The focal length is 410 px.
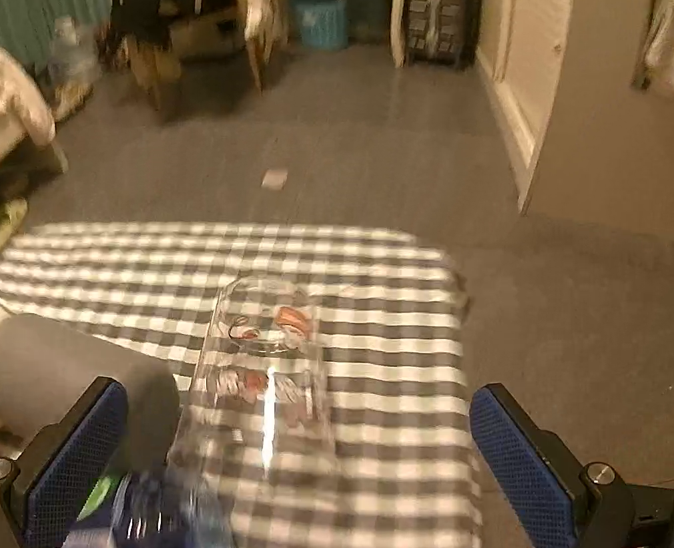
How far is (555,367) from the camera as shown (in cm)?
79.4

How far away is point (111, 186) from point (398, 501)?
1418mm

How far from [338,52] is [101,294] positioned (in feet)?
7.144

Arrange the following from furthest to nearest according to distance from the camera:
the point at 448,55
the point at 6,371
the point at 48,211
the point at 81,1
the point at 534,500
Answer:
the point at 81,1 > the point at 448,55 > the point at 48,211 > the point at 6,371 > the point at 534,500

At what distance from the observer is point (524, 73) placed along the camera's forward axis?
3.895ft

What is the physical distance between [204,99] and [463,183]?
47.80 inches

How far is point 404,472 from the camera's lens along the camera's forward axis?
0.627 feet

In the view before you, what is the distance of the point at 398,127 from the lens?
4.780ft

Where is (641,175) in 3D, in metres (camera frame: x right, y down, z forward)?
(0.861, -0.265, 0.895)

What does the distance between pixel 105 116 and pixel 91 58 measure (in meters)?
0.727

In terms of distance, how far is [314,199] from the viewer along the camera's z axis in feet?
3.890

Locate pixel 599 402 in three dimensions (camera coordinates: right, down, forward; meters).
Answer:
(0.573, 0.278, 0.727)

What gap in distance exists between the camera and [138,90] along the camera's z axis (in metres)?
1.849

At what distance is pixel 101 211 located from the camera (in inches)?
46.09

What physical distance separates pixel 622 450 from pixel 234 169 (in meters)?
1.348

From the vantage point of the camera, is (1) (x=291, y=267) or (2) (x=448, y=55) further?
(2) (x=448, y=55)

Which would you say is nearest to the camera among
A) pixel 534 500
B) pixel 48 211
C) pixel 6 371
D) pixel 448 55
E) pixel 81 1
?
pixel 534 500

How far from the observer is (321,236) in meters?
0.304

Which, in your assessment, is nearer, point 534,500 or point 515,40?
point 534,500

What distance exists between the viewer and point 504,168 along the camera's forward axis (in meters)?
1.271

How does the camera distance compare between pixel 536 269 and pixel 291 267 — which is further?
pixel 536 269

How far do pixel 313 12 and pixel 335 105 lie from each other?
778 mm

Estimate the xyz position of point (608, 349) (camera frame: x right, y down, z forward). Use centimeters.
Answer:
(64.7, 17.9, 80.8)
